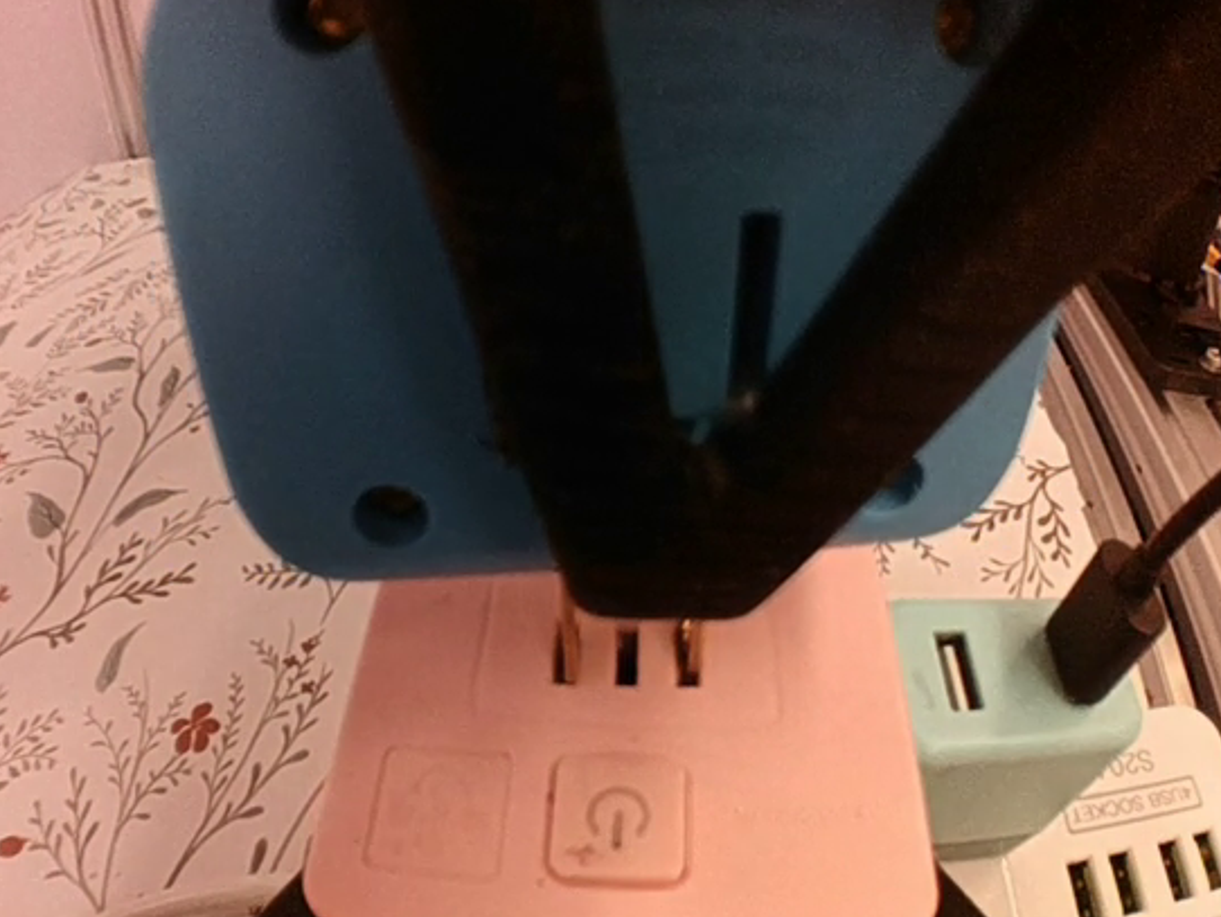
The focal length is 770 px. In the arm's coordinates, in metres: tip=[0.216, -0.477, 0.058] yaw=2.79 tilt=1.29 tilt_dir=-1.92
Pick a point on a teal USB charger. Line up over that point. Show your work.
Teal USB charger: at (1008, 744)
Where the gripper would land: (619, 858)
Offset right in the picture ≈ 0.049 m
Offset up in the picture ≈ 0.004 m
Picture right, in the arm's axes = (cos(yaw), sin(yaw)) = (cos(2.79), sin(2.79)) = (-0.939, 0.344)
Picture up, in the arm's axes = (-sin(yaw), cos(yaw)) = (-0.344, -0.939)
Move = offset right × picture right + offset up × picture up = 0.049 × (-0.939, 0.344) + 0.004 × (-0.344, -0.939) = (-0.047, 0.013) m
New position = tip + move = (0.216, -0.477) + (-0.047, 0.013) = (0.169, -0.464) m
Distance to move = √((-0.047)² + 0.013²) = 0.049 m
Lined up before the move (within 0.02 m)? 0.049 ≥ 0.02, so no
